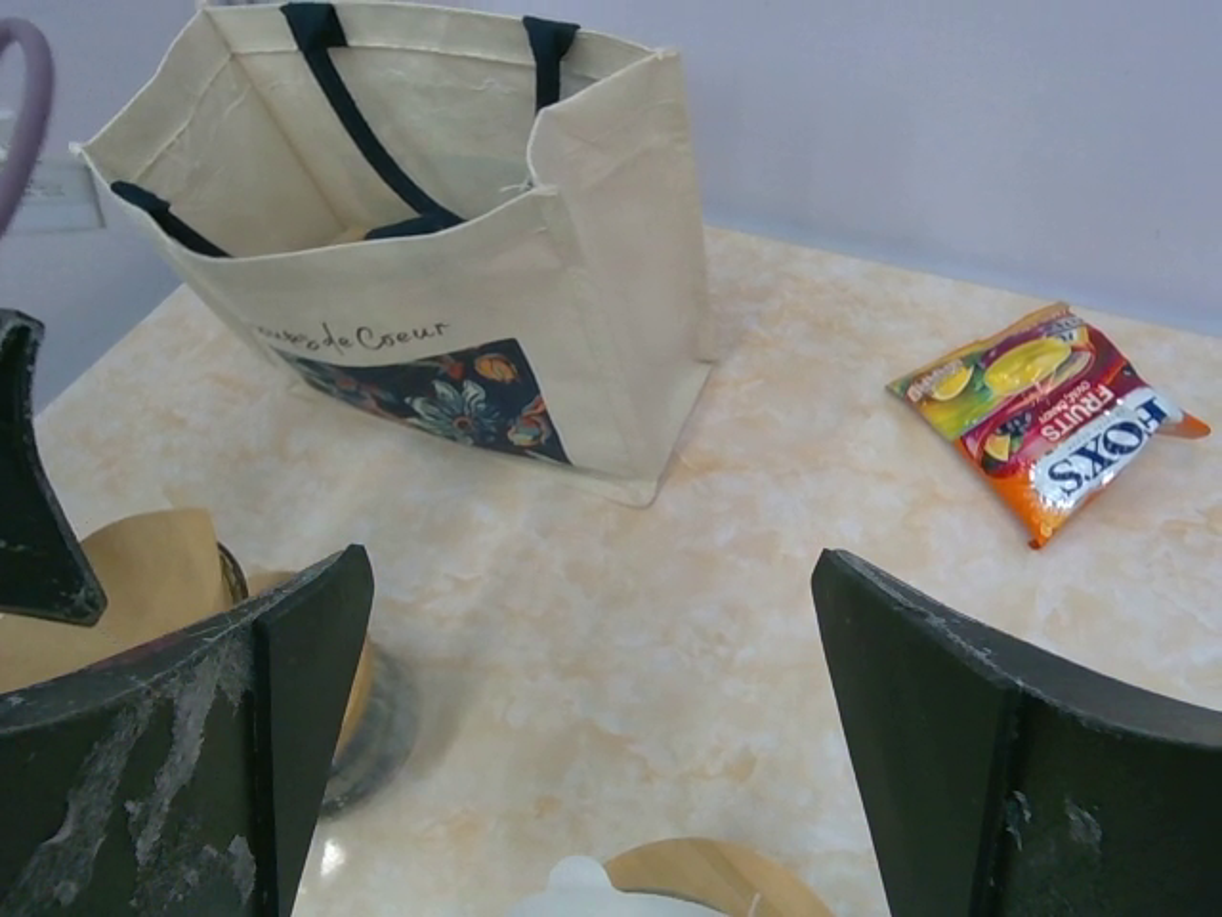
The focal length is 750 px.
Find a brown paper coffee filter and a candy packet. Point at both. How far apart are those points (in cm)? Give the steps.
Brown paper coffee filter: pixel (155, 562), depth ≈ 30.3 cm
Candy packet: pixel (1041, 402), depth ≈ 47.0 cm
Difference in the image plane ≈ 46.6 cm
Depth difference = 47.0 − 30.3 = 16.7 cm
Straight-line distance = √(difference in the image plane² + depth difference²) = √(46.6² + 16.7²) = 49.5 cm
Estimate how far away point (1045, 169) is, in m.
0.52
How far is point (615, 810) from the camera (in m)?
0.41
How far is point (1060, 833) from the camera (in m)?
0.07
